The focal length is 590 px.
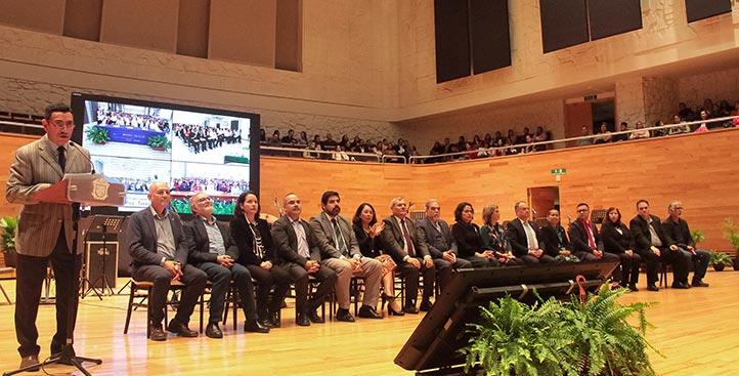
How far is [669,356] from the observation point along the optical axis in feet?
11.1

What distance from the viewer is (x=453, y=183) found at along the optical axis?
50.1 feet

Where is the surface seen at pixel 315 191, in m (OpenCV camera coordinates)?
(-1.31, 0.07, 14.23)

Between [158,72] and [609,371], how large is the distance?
1383 cm

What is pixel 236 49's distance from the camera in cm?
1552

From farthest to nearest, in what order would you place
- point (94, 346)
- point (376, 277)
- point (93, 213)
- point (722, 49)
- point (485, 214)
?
point (722, 49), point (93, 213), point (485, 214), point (376, 277), point (94, 346)

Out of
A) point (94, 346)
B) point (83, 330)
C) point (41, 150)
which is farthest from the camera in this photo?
point (83, 330)

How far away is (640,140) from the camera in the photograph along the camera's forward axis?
12.3 metres

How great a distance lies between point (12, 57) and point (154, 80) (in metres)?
2.94

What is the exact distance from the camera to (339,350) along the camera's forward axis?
380cm

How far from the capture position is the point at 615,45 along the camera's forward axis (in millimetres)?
13492

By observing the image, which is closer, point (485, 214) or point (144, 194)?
point (485, 214)

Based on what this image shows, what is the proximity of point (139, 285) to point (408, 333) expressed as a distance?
2159mm

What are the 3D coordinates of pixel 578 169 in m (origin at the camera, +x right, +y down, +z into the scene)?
(4.71, -0.41, 13.18)

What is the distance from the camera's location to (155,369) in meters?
3.25

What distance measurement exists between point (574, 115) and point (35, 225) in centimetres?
1525

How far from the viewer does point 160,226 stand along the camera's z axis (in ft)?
15.7

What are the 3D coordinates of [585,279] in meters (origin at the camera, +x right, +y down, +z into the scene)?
(1.05, 0.44, 2.85)

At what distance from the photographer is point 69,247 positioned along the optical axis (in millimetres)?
3230

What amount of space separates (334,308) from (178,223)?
2021 millimetres

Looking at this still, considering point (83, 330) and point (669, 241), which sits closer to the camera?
point (83, 330)

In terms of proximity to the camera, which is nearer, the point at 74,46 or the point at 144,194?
the point at 144,194

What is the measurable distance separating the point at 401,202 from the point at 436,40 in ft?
37.5
